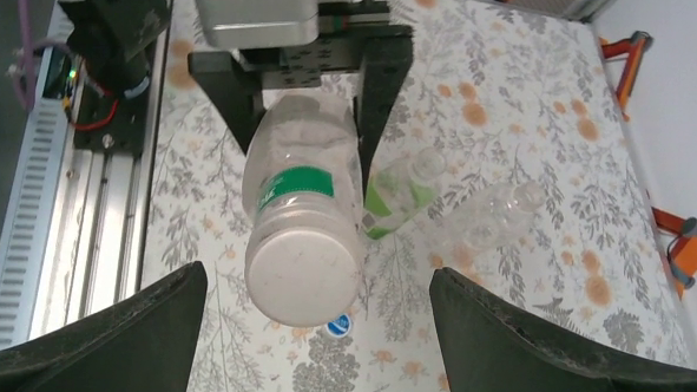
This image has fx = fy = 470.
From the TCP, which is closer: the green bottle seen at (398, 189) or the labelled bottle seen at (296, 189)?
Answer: The labelled bottle
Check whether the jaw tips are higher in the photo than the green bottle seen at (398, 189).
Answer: No
